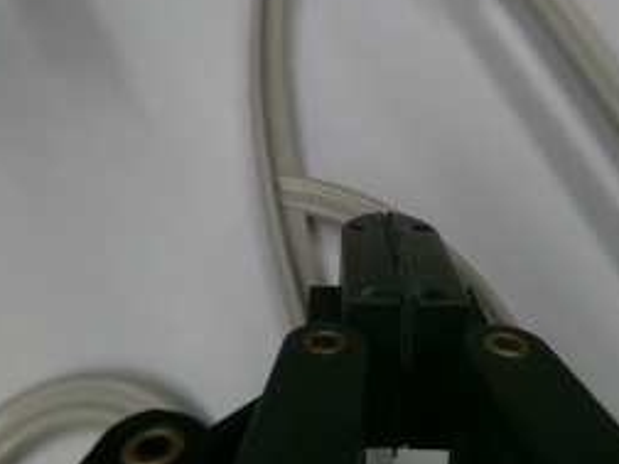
Does the surface at x=497, y=3 lie farther from the camera than the surface at x=30, y=421?
Yes

Depth ordering question: the surface at x=418, y=45 in front of the surface at x=99, y=386 relative to the camera?
No

Give me the range from the camera to the surface at x=251, y=155.
15.5 cm

How far is the surface at x=256, y=249 from me, looking through this camera?
14.1 cm

is the camera less than 20 cm away from the surface at x=15, y=308
Yes

What's the straight distance from the surface at x=15, y=308 over to the surface at x=99, y=386?
3.2 cm

